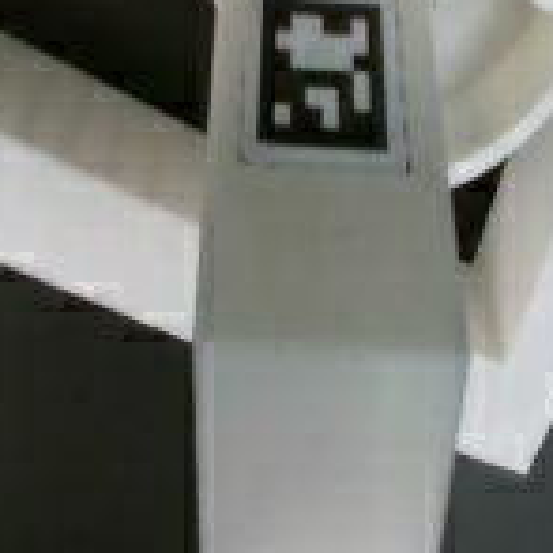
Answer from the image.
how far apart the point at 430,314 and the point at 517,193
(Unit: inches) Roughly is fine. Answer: Approximately 4in.
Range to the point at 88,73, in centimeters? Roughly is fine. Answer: The point at 88,73 sits about 17cm away.
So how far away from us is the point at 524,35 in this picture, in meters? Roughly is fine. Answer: 0.15m or so.
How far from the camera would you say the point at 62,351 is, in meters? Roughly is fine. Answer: The camera is 0.19m from the point at 62,351.
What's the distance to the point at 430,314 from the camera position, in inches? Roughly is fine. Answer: 3in from the camera.
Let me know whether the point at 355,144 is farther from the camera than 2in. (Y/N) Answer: Y
